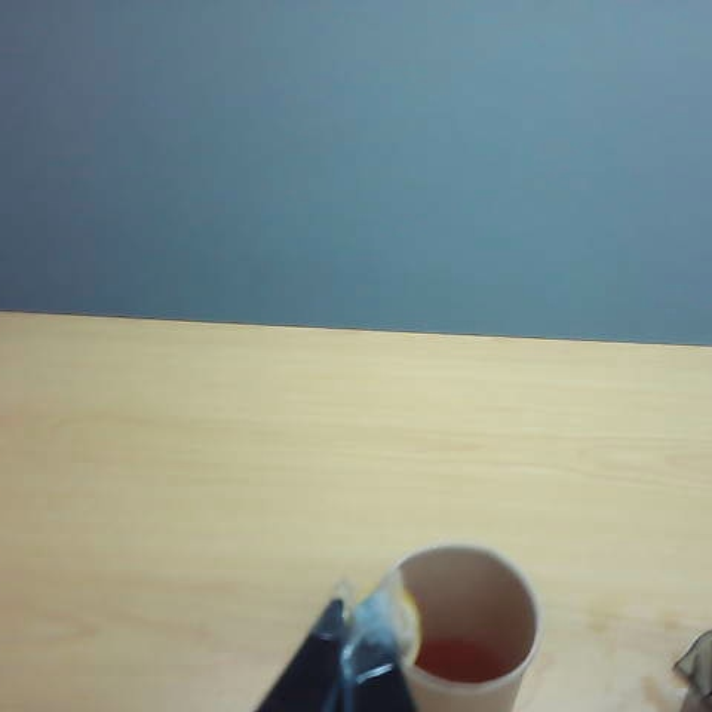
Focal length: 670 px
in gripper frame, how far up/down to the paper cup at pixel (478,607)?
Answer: down 19.3 centimeters
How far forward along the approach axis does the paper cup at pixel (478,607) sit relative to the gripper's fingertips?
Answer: 17.0 centimeters
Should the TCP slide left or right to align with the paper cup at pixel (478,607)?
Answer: right
